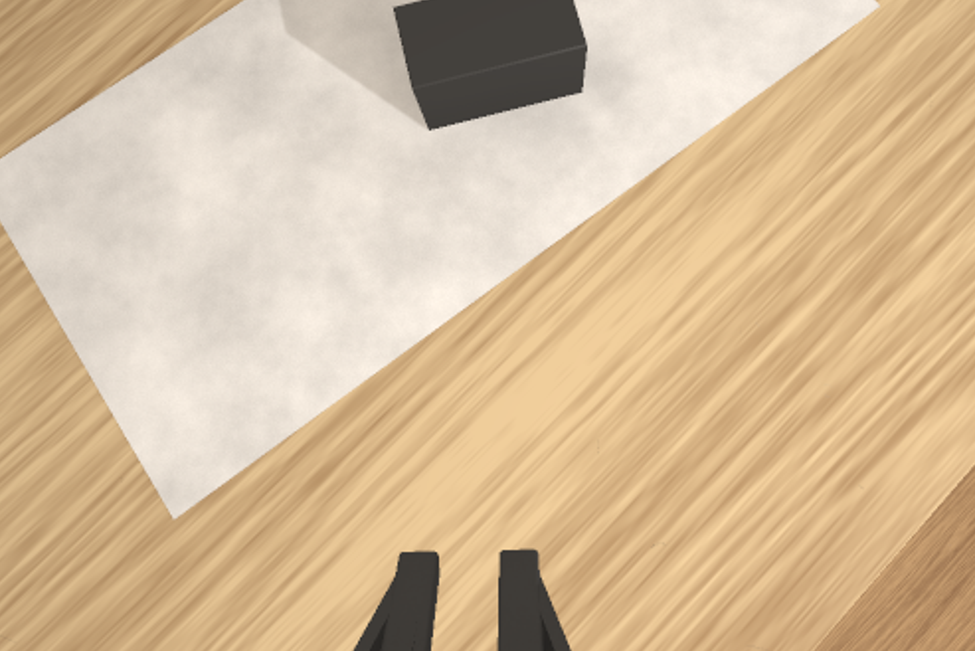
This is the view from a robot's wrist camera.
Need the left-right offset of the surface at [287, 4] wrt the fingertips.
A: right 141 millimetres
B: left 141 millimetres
B
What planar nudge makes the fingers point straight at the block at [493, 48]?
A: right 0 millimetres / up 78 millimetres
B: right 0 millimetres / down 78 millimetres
A
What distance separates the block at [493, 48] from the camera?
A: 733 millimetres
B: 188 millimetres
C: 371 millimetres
C
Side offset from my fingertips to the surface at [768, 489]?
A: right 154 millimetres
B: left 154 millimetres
A
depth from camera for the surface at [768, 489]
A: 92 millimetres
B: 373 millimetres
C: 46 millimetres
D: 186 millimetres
B
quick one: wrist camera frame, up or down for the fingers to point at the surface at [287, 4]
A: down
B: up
B
